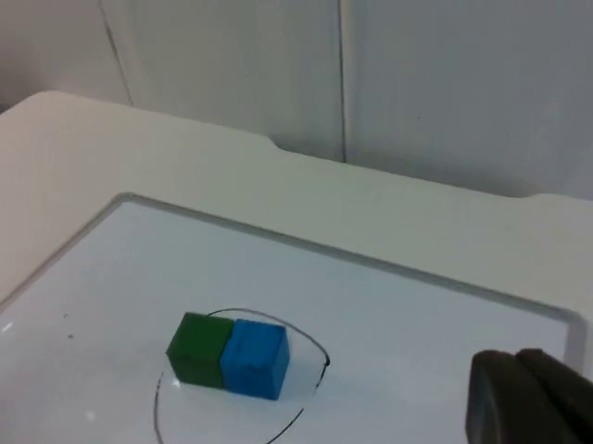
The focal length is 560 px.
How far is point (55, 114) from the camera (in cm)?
98.1
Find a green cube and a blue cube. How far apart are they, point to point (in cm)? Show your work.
Green cube: pixel (200, 338), depth ≈ 51.4 cm
Blue cube: pixel (256, 355), depth ≈ 49.5 cm
Offset across the image ≈ 5.3 cm
Depth offset = 51.4 − 49.5 = 1.9 cm
Straight-line distance = √(offset across the image² + depth offset²) = √(5.3² + 1.9²) = 5.6 cm
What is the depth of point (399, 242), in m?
0.684
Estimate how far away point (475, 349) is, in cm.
55.5
